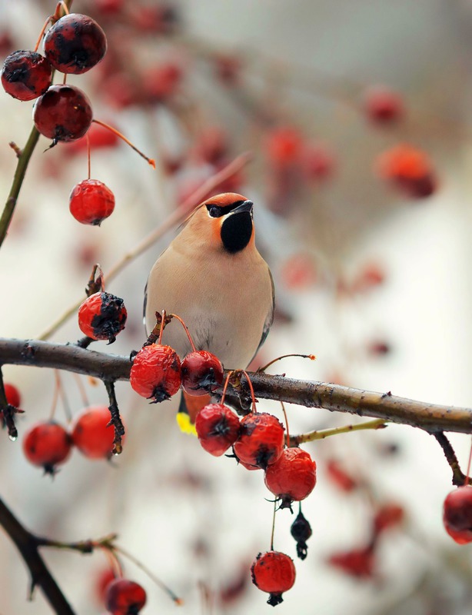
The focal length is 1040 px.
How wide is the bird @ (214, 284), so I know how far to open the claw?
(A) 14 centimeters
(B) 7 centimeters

B

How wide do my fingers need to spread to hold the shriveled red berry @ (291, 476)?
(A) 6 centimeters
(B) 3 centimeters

B

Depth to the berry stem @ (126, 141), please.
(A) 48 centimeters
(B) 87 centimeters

A

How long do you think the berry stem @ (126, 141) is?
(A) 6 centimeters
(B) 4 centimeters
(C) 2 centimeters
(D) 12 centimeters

B

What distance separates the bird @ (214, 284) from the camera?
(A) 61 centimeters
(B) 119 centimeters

A

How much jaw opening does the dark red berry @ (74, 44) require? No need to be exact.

3 centimeters

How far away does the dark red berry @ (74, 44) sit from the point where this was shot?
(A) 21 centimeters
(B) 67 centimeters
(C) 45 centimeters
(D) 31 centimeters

C

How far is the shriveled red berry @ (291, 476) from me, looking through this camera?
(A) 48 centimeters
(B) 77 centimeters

A

